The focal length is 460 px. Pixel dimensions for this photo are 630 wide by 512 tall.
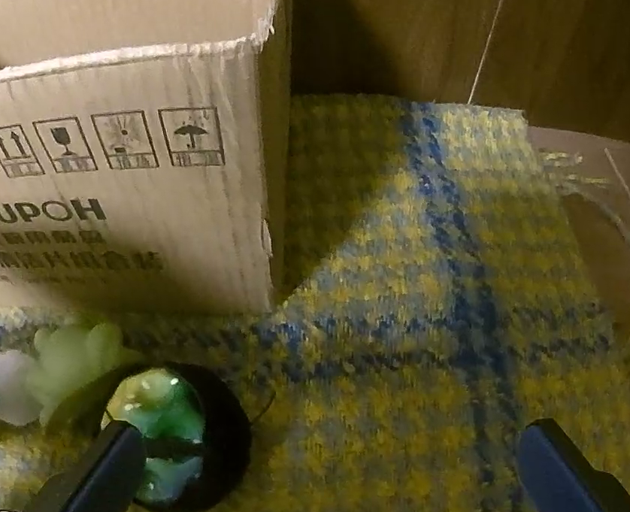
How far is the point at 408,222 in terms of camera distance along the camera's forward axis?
268mm

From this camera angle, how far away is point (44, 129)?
0.123m

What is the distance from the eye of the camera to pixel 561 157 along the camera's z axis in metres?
0.319

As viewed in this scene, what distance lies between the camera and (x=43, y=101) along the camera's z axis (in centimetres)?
11.4

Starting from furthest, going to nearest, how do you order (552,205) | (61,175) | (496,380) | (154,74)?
(552,205), (496,380), (61,175), (154,74)

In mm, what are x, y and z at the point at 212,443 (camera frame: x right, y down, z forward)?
(-37, 66, 151)

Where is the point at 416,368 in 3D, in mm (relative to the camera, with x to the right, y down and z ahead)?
(50, 55, 218)

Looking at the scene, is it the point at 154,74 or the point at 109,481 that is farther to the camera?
the point at 154,74

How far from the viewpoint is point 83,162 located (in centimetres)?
13.7

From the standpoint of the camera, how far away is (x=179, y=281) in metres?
0.205

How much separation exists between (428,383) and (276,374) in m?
0.074

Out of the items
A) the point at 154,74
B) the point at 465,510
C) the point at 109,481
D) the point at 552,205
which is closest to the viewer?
the point at 109,481

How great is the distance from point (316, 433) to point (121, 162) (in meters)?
0.143

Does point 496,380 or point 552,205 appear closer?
point 496,380

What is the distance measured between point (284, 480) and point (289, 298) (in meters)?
0.093

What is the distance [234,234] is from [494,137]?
8.85 inches

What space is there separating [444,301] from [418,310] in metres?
0.016

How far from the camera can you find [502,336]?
0.228m

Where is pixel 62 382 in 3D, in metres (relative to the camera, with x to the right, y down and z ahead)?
(-0.108, 0.052, 0.171)

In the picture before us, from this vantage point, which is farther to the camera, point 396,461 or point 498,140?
point 498,140

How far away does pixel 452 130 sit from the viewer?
0.312m

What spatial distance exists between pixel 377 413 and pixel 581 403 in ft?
0.369

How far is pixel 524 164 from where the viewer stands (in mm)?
300
